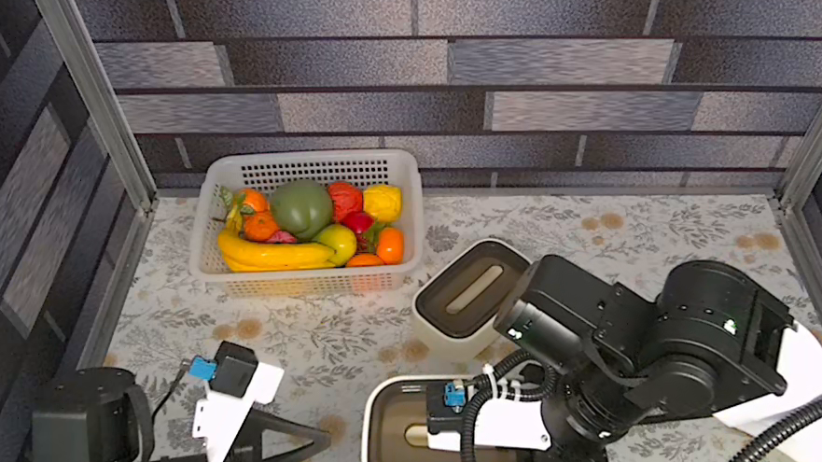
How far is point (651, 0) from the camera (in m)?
1.00
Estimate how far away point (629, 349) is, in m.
0.42
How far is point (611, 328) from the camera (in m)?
0.43
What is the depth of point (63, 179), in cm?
102.2
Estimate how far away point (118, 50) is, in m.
1.05
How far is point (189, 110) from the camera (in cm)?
113.6
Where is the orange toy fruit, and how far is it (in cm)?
(391, 244), 108.9 cm
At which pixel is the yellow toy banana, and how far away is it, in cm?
(241, 254), 101.4 cm
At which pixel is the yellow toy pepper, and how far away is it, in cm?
(382, 202), 113.7 cm
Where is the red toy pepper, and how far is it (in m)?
(346, 199), 1.134 m
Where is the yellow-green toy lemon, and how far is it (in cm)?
(341, 239), 104.4 cm
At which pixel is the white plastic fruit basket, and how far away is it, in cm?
(398, 167), 115.4 cm
